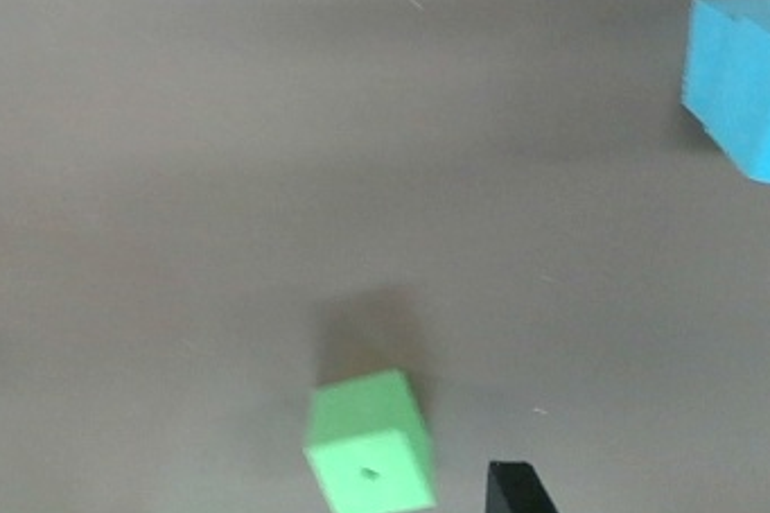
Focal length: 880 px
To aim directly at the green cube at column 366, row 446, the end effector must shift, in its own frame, down.
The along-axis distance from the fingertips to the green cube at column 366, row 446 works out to 33.9 cm.
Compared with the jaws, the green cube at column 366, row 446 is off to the right.
